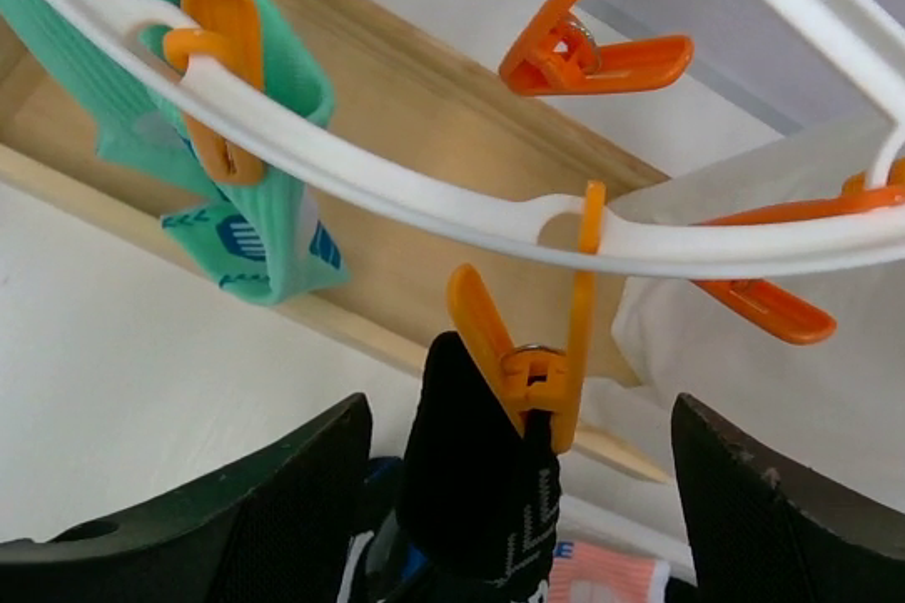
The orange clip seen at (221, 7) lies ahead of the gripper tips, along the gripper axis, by 4 cm.
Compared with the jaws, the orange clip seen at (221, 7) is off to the left.
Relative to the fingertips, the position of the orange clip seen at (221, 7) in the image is higher.
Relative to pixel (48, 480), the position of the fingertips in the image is higher.
